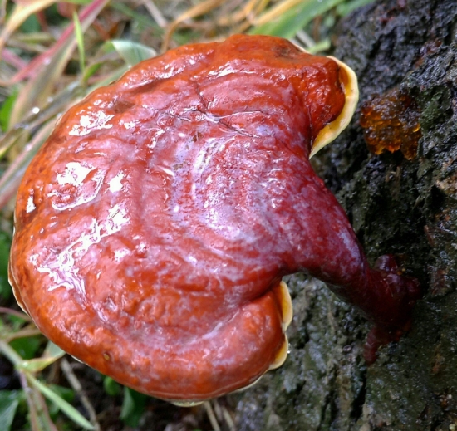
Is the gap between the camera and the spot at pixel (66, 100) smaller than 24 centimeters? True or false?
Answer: False
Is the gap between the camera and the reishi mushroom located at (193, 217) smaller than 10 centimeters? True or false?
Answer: False
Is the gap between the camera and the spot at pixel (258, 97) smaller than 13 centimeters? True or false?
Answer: False
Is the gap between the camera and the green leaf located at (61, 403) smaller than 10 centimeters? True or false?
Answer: False
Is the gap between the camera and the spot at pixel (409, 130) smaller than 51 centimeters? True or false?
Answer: True
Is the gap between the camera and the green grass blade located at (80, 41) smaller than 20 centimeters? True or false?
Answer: False
